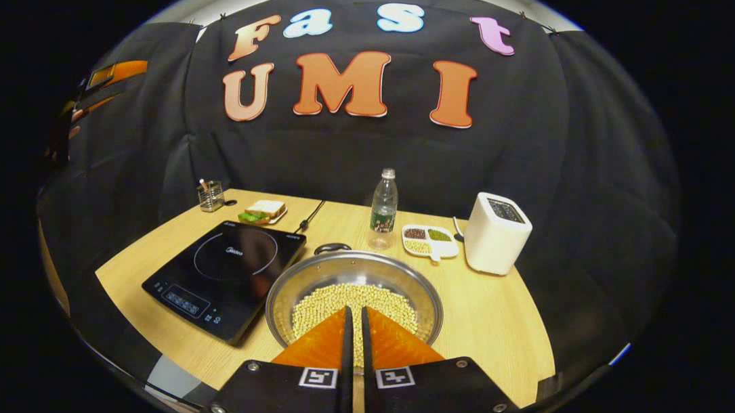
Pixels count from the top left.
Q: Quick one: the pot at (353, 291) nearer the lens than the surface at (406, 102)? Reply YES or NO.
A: YES.
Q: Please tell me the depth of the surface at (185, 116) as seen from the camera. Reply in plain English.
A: Maybe 0.646 m.
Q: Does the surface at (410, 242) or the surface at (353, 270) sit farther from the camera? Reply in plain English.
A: My answer is the surface at (410, 242).
